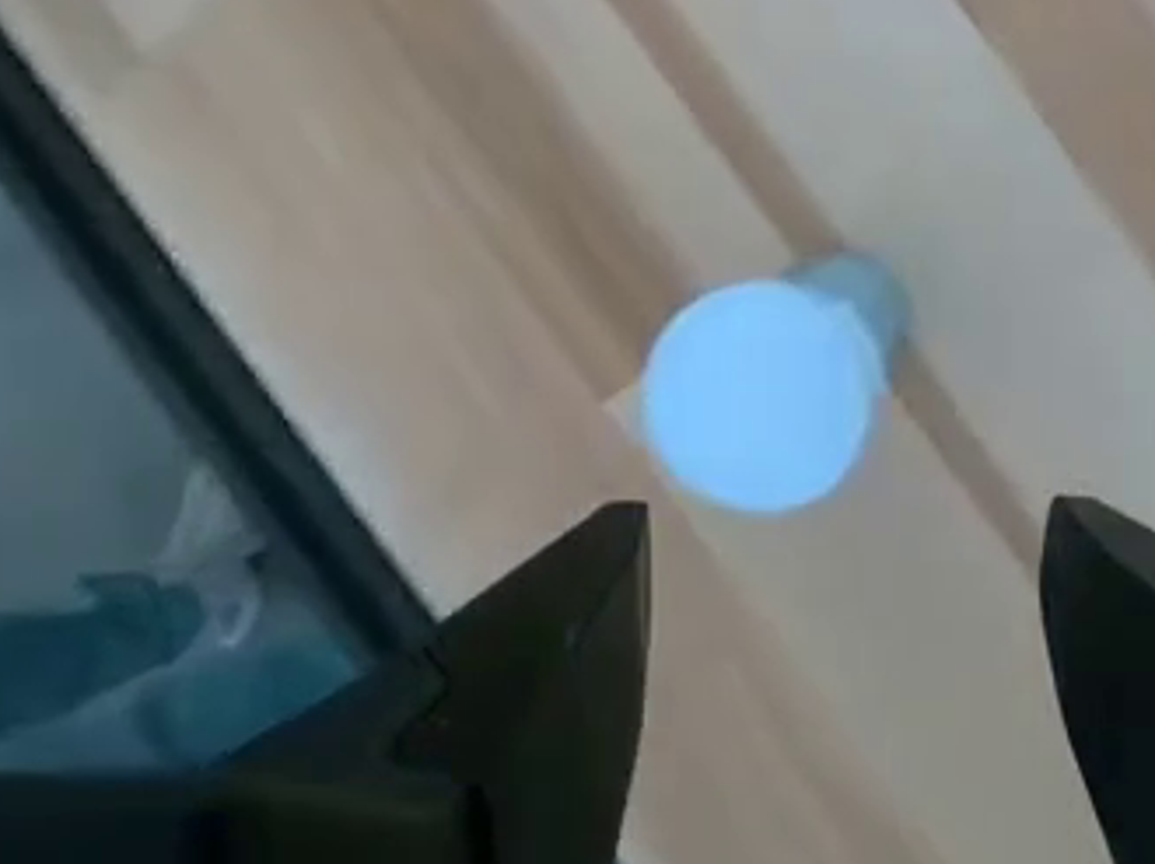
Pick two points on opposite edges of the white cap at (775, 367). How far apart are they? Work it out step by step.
Actual size ≈ 2.5 cm
Endpoints: (751, 281), (814, 500)
Size in pixels = √((814 − 751)² + (500 − 281)²) = 228 px
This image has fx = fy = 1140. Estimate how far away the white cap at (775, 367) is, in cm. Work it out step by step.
Depth = focal length × actual size ÷ size in pixels = 1140 × 2.5 ÷ 228 = 12.5 cm
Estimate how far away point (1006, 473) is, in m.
0.18
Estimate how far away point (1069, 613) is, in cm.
9.7
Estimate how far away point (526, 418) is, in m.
0.20
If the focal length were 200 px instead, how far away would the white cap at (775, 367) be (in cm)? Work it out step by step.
Depth = focal length × actual size ÷ size in pixels = 200 × 2.5 ÷ 228 = 2.2 cm
